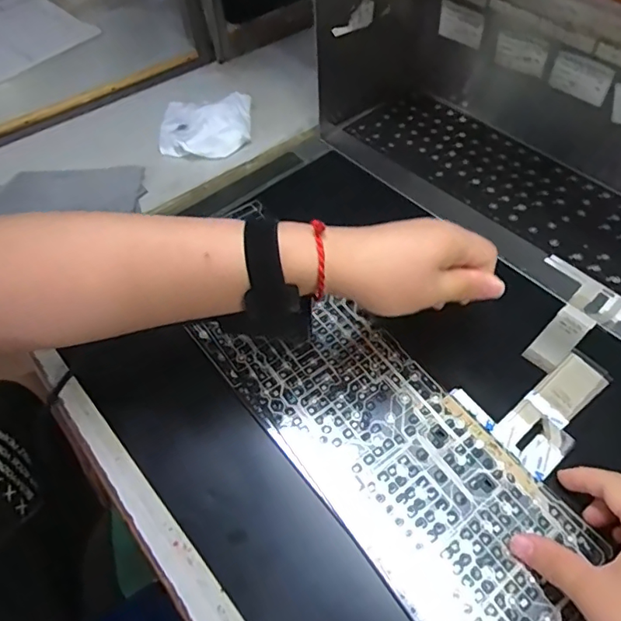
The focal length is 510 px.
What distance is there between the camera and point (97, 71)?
28.73 inches

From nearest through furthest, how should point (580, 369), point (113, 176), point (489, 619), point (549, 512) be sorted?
1. point (489, 619)
2. point (549, 512)
3. point (580, 369)
4. point (113, 176)

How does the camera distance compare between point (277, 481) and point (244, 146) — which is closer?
point (277, 481)

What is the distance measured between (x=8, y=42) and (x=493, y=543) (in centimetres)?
83.8

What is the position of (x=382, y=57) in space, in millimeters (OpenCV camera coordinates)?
(86, -304, 587)

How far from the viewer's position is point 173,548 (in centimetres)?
34.3

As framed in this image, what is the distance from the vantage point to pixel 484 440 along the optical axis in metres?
0.37

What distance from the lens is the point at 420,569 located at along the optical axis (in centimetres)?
32.4

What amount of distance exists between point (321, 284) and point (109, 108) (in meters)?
0.48

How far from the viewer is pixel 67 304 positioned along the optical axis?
31.1cm

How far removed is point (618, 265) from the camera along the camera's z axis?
0.46 meters

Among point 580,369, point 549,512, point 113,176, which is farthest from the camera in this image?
point 113,176

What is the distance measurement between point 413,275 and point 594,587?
0.20 meters

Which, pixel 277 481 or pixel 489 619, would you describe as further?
pixel 277 481

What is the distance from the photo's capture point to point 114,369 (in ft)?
1.35

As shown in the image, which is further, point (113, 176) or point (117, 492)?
point (113, 176)

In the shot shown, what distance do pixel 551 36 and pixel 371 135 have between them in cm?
21.0

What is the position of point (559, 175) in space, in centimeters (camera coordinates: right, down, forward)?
(27.7, -15.0, 53.8)

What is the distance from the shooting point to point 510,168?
54.5cm

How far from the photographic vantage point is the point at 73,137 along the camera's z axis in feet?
2.01

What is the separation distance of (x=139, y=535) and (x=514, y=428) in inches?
10.70

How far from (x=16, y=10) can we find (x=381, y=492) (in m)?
0.84

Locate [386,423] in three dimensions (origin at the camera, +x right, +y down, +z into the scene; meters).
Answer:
(0.058, 0.084, 0.380)
